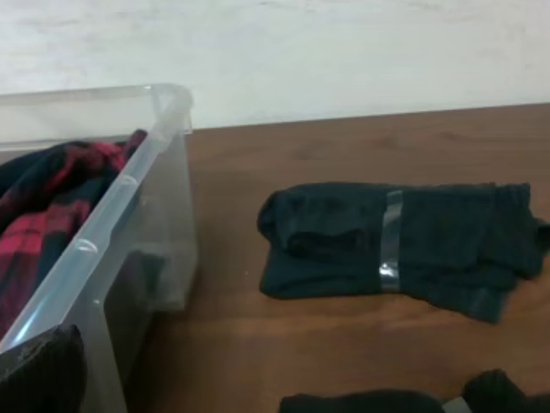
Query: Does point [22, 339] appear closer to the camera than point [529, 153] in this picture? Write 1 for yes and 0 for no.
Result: 1
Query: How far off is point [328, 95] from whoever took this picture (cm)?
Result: I'd say 58.9 centimeters.
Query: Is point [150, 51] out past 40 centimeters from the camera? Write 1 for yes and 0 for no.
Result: 1
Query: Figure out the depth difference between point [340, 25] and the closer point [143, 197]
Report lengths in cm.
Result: Around 28.5 centimeters, I think.
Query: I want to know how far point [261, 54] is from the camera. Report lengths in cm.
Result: Point [261, 54] sits about 56.6 centimeters away.
